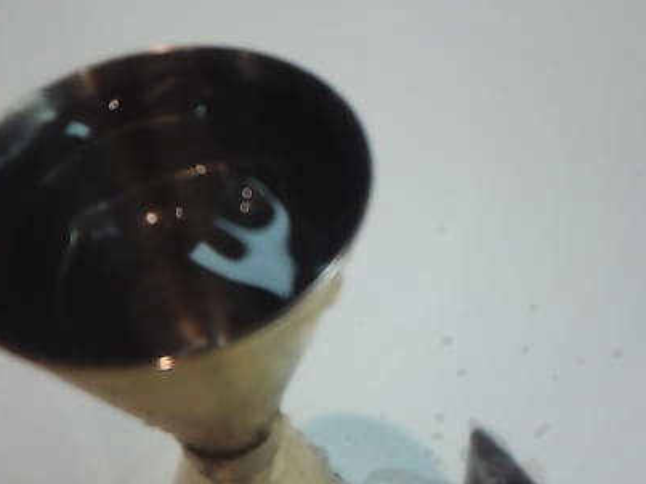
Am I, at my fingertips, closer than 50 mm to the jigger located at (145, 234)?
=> yes
